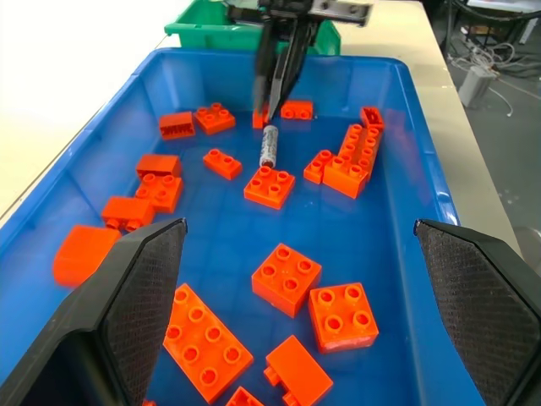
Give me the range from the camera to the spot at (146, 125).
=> 28.3 centimeters
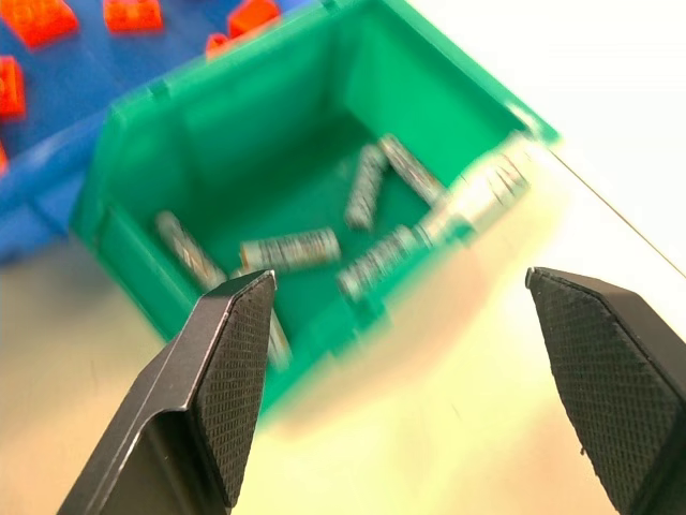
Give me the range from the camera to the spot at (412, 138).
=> 24.1 centimeters
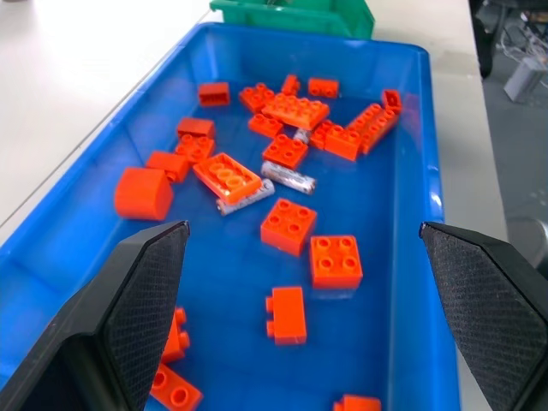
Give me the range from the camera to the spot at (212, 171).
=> 26.9 centimeters
